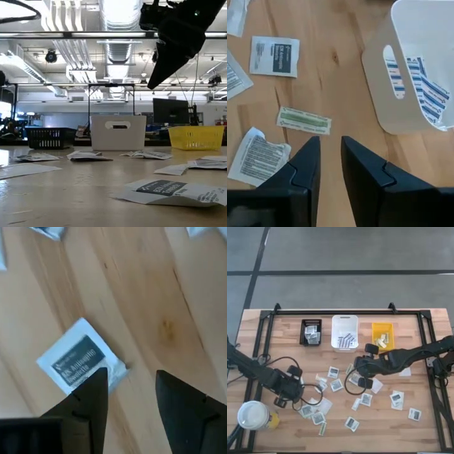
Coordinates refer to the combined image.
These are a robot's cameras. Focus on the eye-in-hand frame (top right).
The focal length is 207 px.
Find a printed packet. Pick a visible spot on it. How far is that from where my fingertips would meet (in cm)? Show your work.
Where the fingertips would meet: pixel (335, 147), depth ≈ 10.9 cm
Printed packet: pixel (258, 158), depth ≈ 20.9 cm
Ahead = object depth - fingertip depth = 20.9 - 10.9 = 10.0 cm
Right of the fingertips ≈ -6.8 cm
Down from the fingertips ≈ 2.9 cm
Distance = sqrt(ahead^2 + right^2 + down^2) = sqrt(10.0^2 + (-6.8)^2 + 2.9^2) = 12.4 cm
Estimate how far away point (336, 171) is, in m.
0.229
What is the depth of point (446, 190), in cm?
3.6
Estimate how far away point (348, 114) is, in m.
0.250
